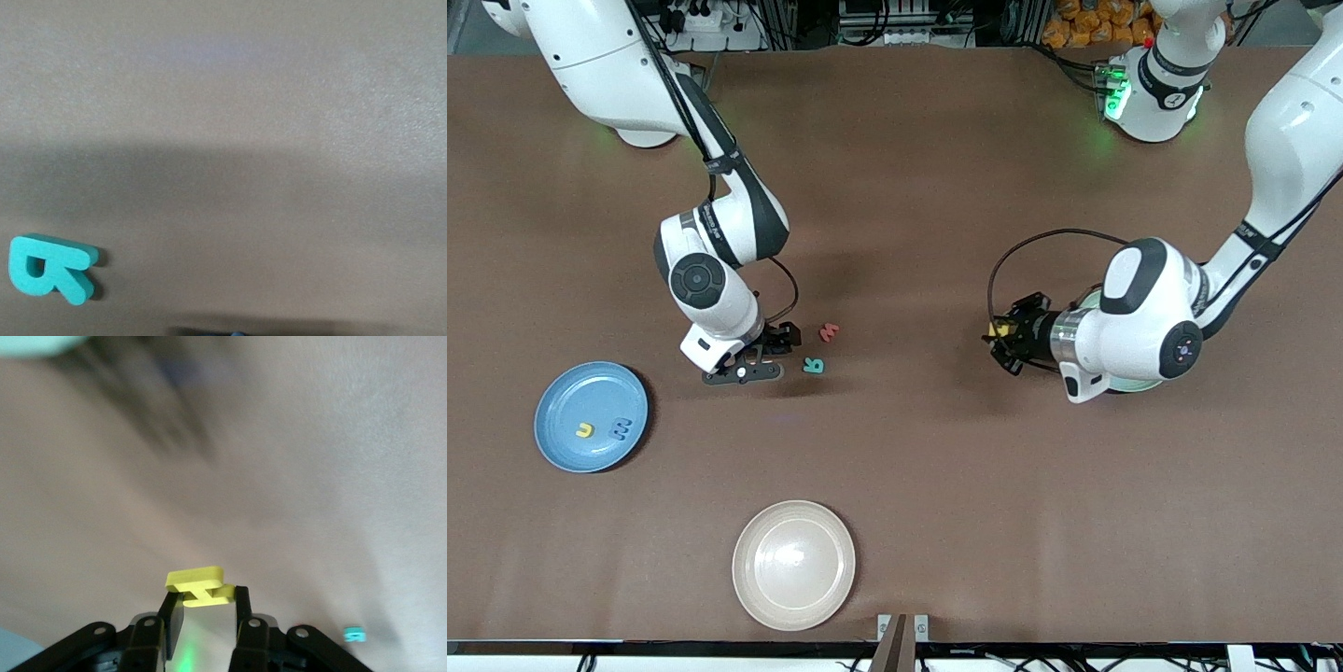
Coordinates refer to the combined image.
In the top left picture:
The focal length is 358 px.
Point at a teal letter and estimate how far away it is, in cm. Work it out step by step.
Position in the image: (53, 268)
Edge pixels: (46, 294), (58, 239)
Apparent span = √((58 − 46)² + (294 − 239)²) = 56 px
True span ≈ 2.4 cm
Depth = focal length × true span ÷ apparent span = 358 × 2.4 ÷ 56 = 15.3 cm
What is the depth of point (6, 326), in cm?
16.3
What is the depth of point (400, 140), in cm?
14.6
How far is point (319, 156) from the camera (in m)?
0.15
